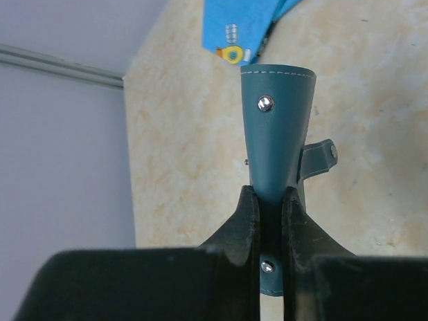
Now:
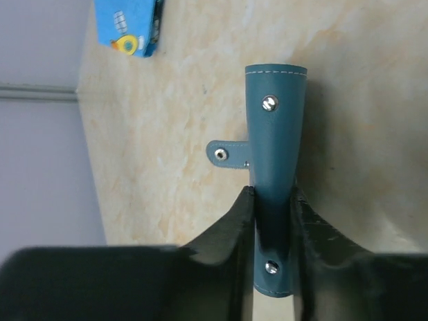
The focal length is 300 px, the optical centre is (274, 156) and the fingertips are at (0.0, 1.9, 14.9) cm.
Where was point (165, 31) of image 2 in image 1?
[271, 49]
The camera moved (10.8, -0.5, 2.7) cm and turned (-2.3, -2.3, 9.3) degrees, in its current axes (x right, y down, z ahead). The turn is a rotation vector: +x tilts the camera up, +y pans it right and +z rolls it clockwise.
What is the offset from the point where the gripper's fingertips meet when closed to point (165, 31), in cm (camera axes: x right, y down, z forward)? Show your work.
In image 1: (271, 49)
Lens distortion: small
With the camera's turn undone = (271, 49) rotated by (2.3, 2.3, -9.3) degrees = (265, 36)
Parallax in x = 265 - 165 = 100 px
Pixels from centre = 265 - 274 = -9 px
Depth = (focal length · move right - pixels from centre · move ahead) / parallax = (300 · 10.8 - (-9) · 2.7) / 100 = (3240 - (-24.3)) / 100 = 3264.3 / 100 = 32.6 cm
Right of the camera ≈ -12.0 cm
Down from the camera ≈ -13.7 cm
From the fingertips = (right, down, depth) - fingertips = (-12.0, -13.7, 32.6) - (0.0, 1.9, 14.9) = (-12.0, -15.6, 17.7) cm
Would the fingertips close on that exact spot? no
